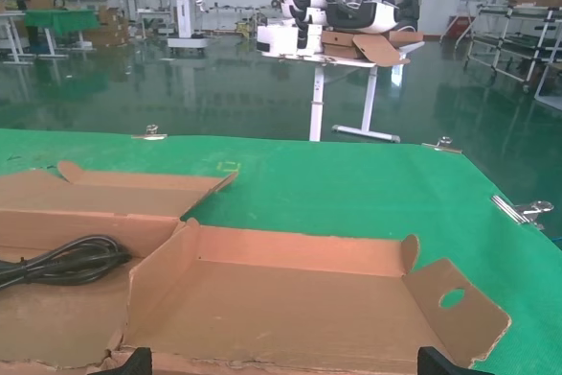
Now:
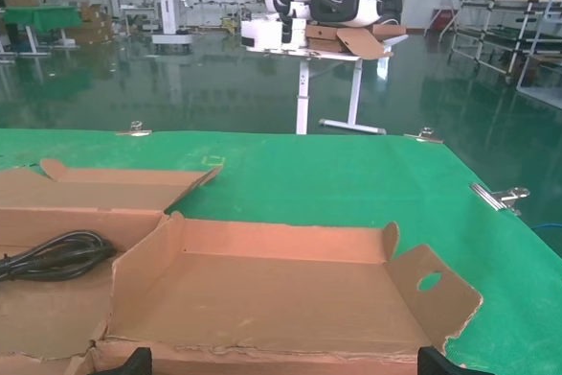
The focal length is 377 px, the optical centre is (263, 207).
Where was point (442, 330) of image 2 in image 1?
[468, 352]
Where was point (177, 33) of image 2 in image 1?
[192, 36]
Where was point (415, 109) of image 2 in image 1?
[429, 117]
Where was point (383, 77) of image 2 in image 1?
[397, 83]
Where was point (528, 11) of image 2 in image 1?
[548, 19]
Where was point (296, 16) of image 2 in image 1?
[312, 22]
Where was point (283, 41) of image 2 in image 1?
[299, 47]
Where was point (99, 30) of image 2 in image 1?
[115, 33]
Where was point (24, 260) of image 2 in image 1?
[40, 263]
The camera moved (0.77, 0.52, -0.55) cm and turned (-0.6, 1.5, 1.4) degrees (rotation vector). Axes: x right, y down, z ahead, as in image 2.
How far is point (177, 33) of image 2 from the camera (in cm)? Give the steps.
Match in image 1: (192, 36)
Lens distortion: small
Without the rotation = (192, 36) rotated by (0.6, -1.5, -1.4) degrees = (177, 32)
Disparity in y = 32 - 33 = -1 px, too small to triangulate
Depth ≈ 468.4 cm
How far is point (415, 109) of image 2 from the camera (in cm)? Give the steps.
Match in image 1: (429, 117)
Lens distortion: small
Without the rotation = (429, 117) rotated by (0.6, -1.5, -1.4) degrees = (415, 110)
Disparity in y = 110 - 109 = 1 px, too small to triangulate
Depth ≈ 304.9 cm
